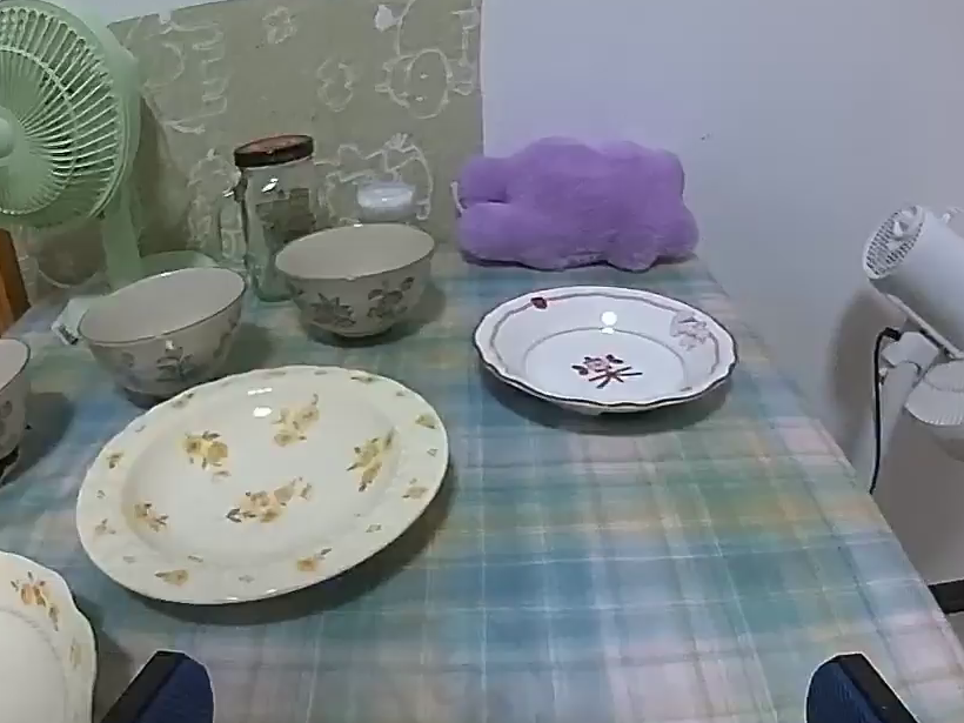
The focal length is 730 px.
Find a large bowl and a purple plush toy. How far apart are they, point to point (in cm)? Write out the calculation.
Large bowl: pixel (340, 287), depth ≈ 48.9 cm
Purple plush toy: pixel (562, 202), depth ≈ 64.0 cm
Offset in the image plane ≈ 20.3 cm
Depth offset = 64.0 - 48.9 = 15.1 cm
Distance = √(offset in the image plane² + depth offset²) = √(20.3² + 15.1²) = 25.3 cm
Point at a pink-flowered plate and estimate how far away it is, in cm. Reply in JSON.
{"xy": [575, 346], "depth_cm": 52.8}
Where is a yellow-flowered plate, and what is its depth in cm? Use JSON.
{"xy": [255, 483], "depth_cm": 40.0}
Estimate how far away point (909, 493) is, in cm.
101.7
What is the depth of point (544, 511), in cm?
38.9
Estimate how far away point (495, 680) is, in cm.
29.8
